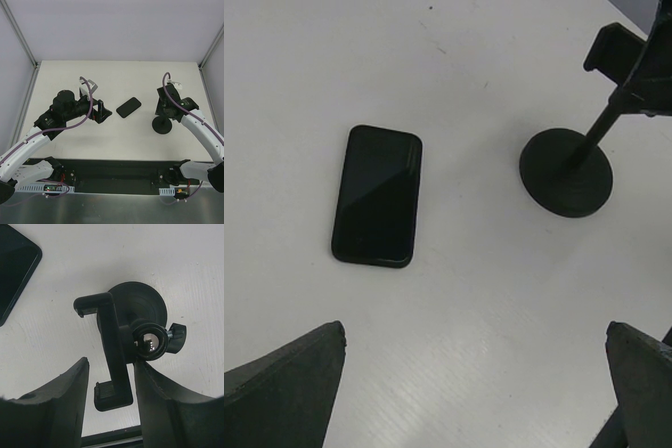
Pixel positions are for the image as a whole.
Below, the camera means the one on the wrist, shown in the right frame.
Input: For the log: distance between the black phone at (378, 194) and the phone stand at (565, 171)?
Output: About 0.207 m.
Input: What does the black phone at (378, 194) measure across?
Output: About 0.074 m.
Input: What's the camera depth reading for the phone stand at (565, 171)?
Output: About 0.496 m.
